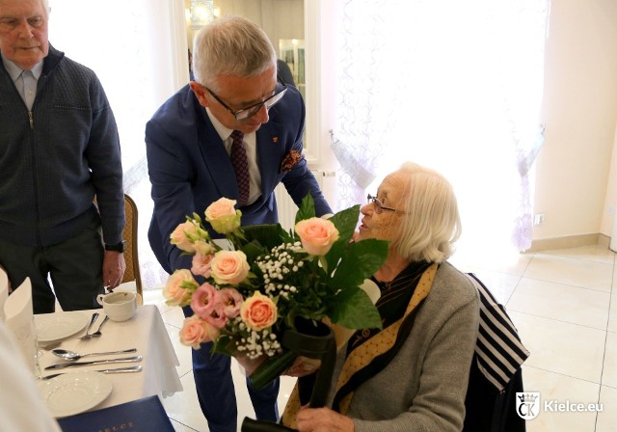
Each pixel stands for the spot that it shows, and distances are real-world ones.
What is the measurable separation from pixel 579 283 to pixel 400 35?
7.58ft

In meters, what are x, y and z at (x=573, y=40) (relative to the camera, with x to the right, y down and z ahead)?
(2.12, -1.41, 3.91)

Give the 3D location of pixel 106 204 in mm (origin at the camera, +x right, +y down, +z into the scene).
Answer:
(-849, -47, 2049)

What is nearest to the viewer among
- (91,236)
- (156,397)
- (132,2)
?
(156,397)

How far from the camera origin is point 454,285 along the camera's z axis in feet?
4.24

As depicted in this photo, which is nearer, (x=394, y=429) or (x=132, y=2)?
(x=394, y=429)

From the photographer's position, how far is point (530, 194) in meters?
4.11

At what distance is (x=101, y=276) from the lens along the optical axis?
208 centimetres

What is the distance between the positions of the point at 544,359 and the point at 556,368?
0.33ft

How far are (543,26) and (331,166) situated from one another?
191 centimetres

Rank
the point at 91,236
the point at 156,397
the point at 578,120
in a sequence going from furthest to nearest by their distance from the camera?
the point at 578,120
the point at 91,236
the point at 156,397

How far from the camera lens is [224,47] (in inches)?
53.1

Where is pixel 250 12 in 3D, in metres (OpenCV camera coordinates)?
(-0.40, -1.41, 3.37)

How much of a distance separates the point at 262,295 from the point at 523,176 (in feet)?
11.9

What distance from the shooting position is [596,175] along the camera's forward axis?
4.31 meters

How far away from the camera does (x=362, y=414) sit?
4.42 ft

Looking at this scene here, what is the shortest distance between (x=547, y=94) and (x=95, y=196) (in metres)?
3.52

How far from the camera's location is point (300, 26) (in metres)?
3.44

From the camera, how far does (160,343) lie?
161cm

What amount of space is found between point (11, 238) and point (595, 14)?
4353 millimetres

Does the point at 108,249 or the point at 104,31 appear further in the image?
the point at 104,31

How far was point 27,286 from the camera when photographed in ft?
3.89
